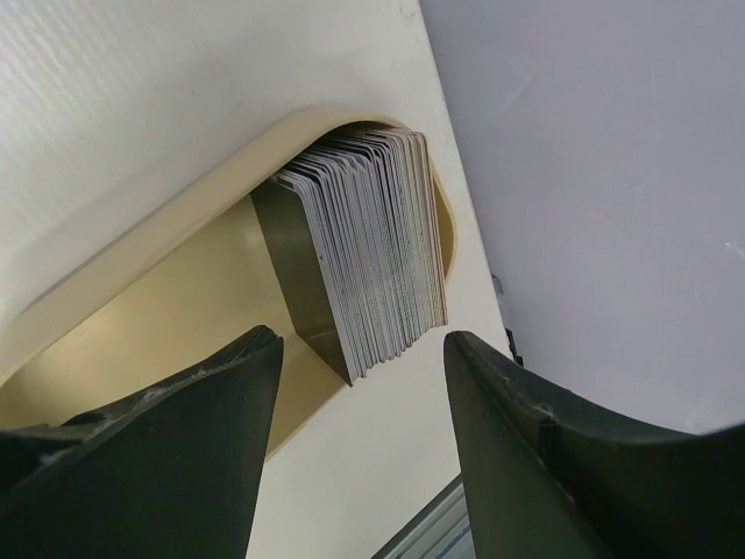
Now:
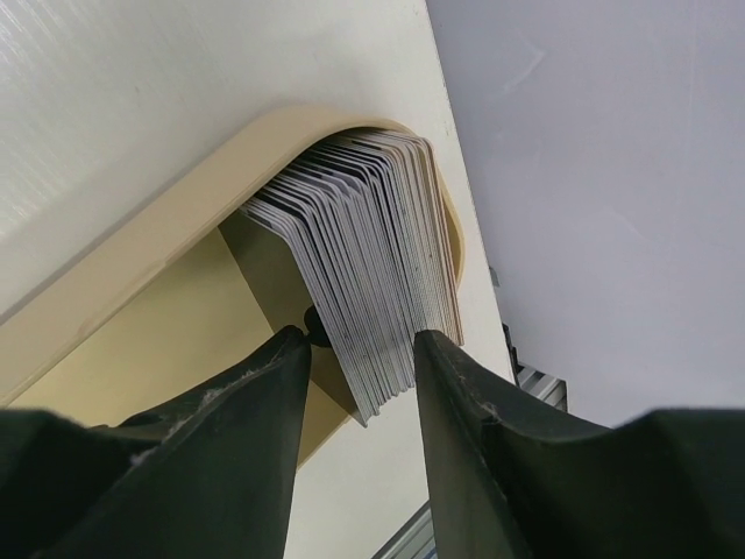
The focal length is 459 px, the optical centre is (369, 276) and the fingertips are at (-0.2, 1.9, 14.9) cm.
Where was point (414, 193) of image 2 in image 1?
[410, 176]
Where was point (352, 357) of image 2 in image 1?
[346, 314]
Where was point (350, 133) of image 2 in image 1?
[363, 127]
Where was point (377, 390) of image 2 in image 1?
[366, 352]
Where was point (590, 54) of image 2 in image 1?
[571, 75]
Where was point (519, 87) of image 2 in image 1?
[512, 106]
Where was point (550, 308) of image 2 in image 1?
[549, 312]
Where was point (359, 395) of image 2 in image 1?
[349, 354]
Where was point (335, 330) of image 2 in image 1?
[334, 284]
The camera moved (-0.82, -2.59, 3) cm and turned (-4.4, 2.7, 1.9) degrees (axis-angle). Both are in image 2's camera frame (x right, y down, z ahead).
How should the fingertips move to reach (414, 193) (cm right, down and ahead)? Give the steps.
Same point in image 1: (410, 176)
Lens distortion: small
Corrected for the turn = (410, 176) rotated by (4.4, -2.7, -1.9) degrees = (385, 138)
Disparity in y = 138 - 193 = -55 px
Pixels from centre = 138 - 276 = -138 px
Depth = (focal length * move down - pixels from centre * move ahead) / disparity = (459 * (-2.59) - (-138) * 3) / (-55) = (-1188.81 - (-414)) / (-55) = -774.81 / (-55) = 14.1 cm
Right of the camera = (x - centre x) * depth / focal length = (414 - 369) * 14.1 / 459 = 1.4 cm
Down from the camera = (y - centre y) * depth / focal length = (193 - 276) * 14.1 / 459 = -2.5 cm
Offset = (right, down, depth) - fingertips = (1.4, -2.5, 14.1) - (-0.2, 1.9, 14.9) = (1.6, -4.4, -0.8) cm
Would the fingertips close on that exact spot? no
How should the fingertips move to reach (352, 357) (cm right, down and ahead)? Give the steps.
Same point in image 1: (346, 314)
Lens distortion: small
Corrected for the turn = (346, 314) rotated by (4.4, -2.7, -1.9) degrees = (325, 280)
Disparity in y = 280 - 357 = -77 px
Pixels from centre = 280 - 276 = 4 px
Depth = (focal length * move down - pixels from centre * move ahead) / disparity = (459 * (-2.59) - 4 * 3) / (-77) = (-1188.81 - 12) / (-77) = -1200.81 / (-77) = 15.6 cm
Right of the camera = (x - centre x) * depth / focal length = (352 - 369) * 15.6 / 459 = -0.6 cm
Down from the camera = (y - centre y) * depth / focal length = (357 - 276) * 15.6 / 459 = 2.8 cm
Offset = (right, down, depth) - fingertips = (-0.6, 2.8, 15.6) - (-0.2, 1.9, 14.9) = (-0.4, 0.9, 0.7) cm
Would the fingertips close on that exact spot? maybe
